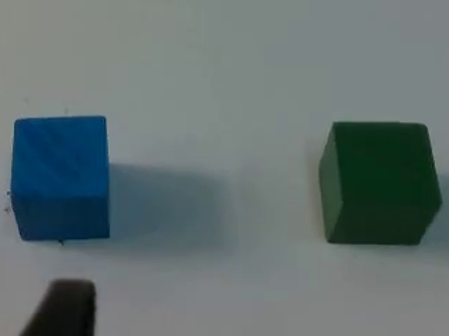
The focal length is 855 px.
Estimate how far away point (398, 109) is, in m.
0.525
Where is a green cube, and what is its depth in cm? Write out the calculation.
Position in the image: (379, 183)
Endpoints: (378, 243), (381, 122)
Size in the image = √((381 - 378)² + (243 - 122)²) = 121 px
Actual size ≈ 6.6 cm
Distance from the camera = focal length × actual size / size in the image = 855 × 6.6 / 121 = 46.6 cm
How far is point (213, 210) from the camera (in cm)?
48.6
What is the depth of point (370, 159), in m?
0.444
